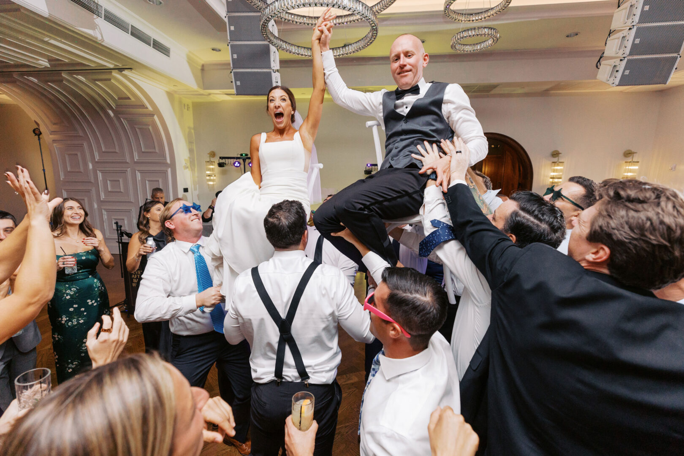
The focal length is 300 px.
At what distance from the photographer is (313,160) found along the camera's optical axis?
2.32 metres

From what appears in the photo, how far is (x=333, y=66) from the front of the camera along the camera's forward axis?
186 centimetres

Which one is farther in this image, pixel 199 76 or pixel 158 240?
pixel 199 76

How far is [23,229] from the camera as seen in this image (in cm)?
119

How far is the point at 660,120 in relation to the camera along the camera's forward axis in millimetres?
7227

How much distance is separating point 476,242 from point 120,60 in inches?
250

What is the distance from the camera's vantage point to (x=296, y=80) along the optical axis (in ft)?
22.6

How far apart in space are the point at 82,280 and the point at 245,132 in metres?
6.28

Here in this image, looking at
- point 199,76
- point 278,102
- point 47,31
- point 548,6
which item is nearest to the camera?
point 278,102

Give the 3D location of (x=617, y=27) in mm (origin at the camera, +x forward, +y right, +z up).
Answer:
(4027, 3644, 2651)

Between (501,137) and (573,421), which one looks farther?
(501,137)

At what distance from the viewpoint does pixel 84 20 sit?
156 inches

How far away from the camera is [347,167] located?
26.7 feet

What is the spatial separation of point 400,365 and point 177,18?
20.7ft

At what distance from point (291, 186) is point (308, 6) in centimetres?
193

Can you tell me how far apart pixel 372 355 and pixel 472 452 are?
1433 millimetres

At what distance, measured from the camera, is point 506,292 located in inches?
35.5

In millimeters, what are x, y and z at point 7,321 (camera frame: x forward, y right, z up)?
(971, -1064, -298)

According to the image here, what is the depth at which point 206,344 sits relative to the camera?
2.09 m

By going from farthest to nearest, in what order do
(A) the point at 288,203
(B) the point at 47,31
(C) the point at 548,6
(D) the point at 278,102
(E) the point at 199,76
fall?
(E) the point at 199,76
(C) the point at 548,6
(B) the point at 47,31
(D) the point at 278,102
(A) the point at 288,203

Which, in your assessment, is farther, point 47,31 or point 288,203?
point 47,31

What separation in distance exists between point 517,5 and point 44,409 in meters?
6.87

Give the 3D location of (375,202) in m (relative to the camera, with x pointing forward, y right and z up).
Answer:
(1.42, 0.16, 0.12)
